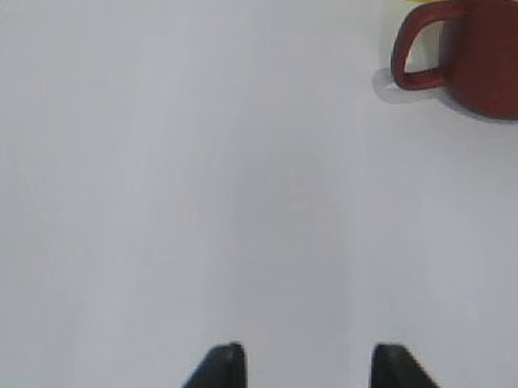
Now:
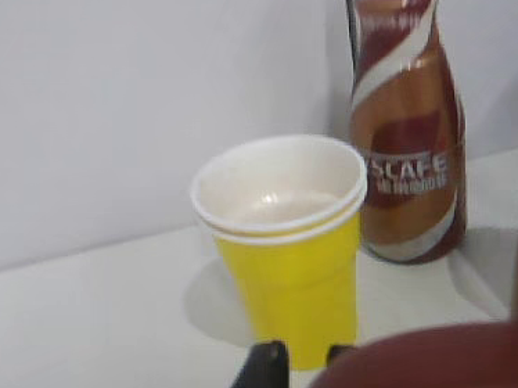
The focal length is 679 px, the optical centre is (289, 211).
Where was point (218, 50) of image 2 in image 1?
out of view
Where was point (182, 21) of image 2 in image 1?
out of view
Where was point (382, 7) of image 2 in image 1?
out of view
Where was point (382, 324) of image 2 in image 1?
out of view
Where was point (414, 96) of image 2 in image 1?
out of view
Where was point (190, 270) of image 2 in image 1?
out of view
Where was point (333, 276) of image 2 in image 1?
out of view
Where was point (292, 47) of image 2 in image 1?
out of view
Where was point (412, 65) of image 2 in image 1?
out of view
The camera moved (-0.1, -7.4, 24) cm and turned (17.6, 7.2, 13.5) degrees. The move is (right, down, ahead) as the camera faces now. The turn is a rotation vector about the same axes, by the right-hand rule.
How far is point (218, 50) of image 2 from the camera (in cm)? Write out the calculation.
In image 1: out of view, so can't triangulate
Depth: about 36.2 cm
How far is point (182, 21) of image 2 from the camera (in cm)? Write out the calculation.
In image 1: out of view, so can't triangulate
Depth: about 35.0 cm
